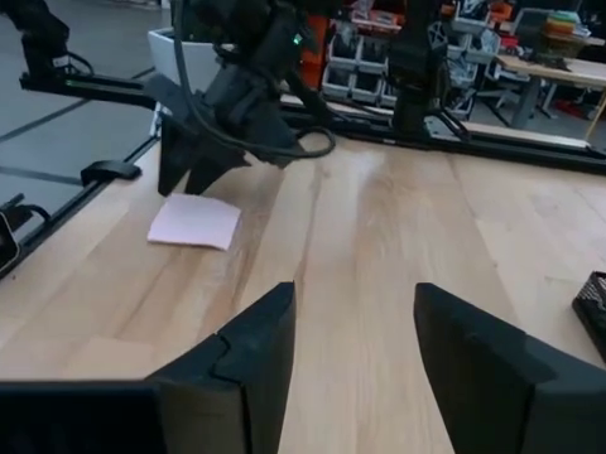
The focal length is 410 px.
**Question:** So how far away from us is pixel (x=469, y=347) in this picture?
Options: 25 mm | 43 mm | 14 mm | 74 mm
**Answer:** 74 mm

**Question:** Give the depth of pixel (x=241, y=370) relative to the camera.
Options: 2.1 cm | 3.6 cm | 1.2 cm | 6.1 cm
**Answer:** 6.1 cm

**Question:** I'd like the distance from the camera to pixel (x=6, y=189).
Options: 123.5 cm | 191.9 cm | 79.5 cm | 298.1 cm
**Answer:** 191.9 cm

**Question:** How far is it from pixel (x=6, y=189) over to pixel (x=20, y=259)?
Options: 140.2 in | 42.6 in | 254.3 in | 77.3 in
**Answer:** 77.3 in

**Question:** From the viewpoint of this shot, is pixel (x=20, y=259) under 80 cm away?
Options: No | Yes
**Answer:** Yes

